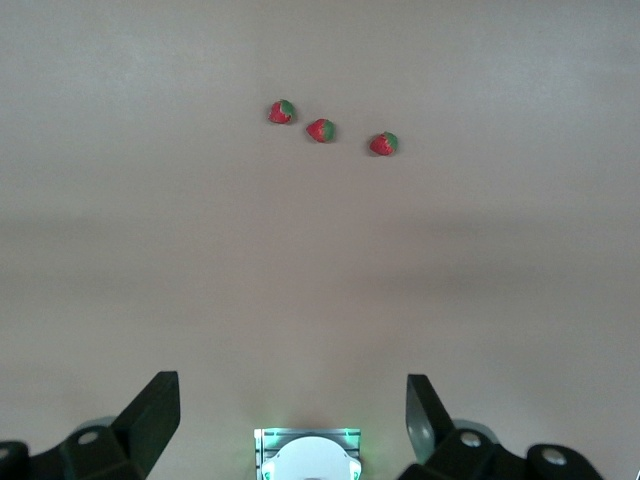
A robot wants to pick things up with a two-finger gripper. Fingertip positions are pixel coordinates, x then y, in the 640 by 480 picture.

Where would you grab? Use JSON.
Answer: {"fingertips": [[309, 144], [333, 114]]}

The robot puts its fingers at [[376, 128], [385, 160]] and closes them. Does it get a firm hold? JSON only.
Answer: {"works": true}

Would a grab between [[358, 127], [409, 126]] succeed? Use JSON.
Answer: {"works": false, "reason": "slips"}

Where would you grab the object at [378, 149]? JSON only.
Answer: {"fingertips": [[376, 127], [390, 159]]}

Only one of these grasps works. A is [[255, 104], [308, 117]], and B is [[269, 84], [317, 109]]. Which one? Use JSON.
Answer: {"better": "A", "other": "misses"}

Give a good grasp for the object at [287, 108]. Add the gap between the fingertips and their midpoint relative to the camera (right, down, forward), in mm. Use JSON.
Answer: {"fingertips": [[278, 131], [286, 93]], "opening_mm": 53, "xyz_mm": [-57, -181, 543]}

